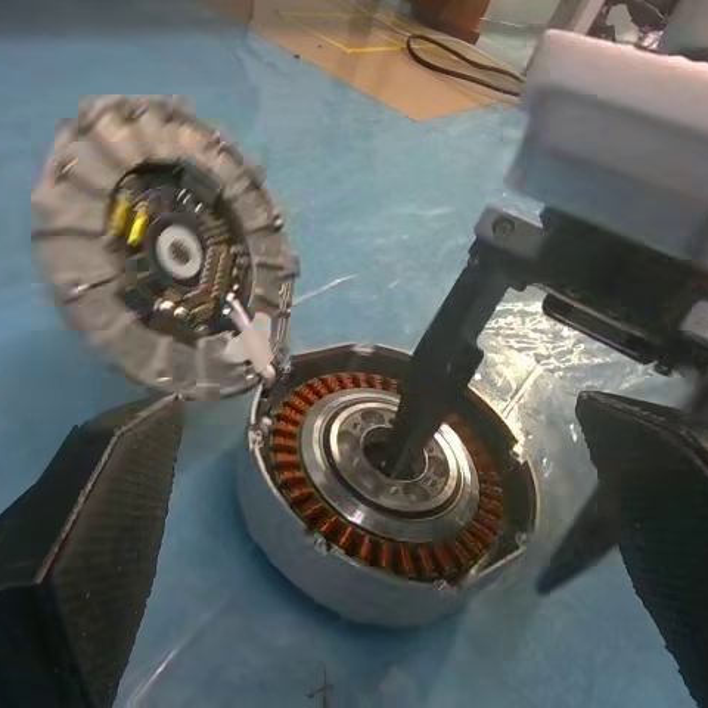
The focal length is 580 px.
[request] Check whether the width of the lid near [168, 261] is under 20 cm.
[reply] Yes
